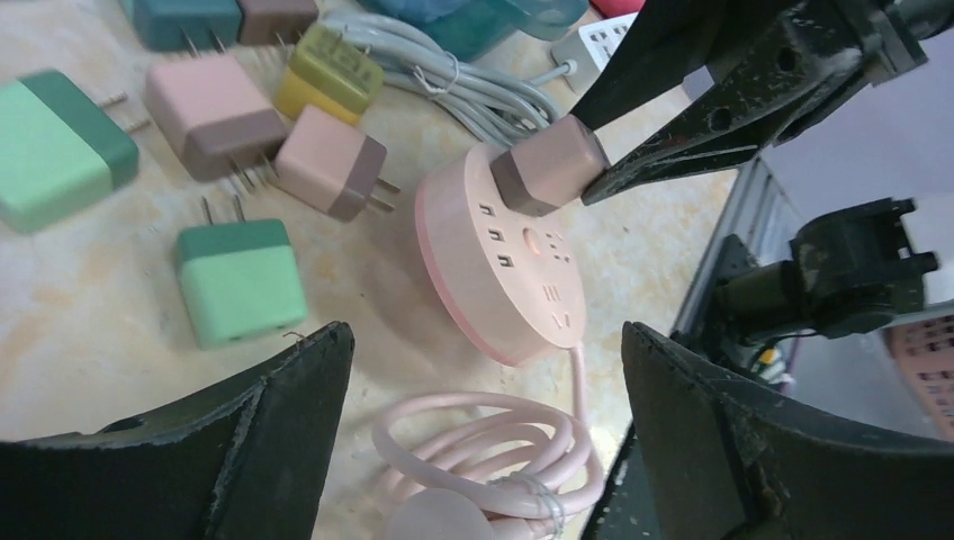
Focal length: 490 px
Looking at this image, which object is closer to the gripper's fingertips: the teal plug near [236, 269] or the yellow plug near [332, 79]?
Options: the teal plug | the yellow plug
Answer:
the teal plug
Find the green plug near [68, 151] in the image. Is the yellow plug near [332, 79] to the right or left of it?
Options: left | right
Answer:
right
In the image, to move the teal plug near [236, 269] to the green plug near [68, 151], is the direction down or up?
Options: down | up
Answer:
up
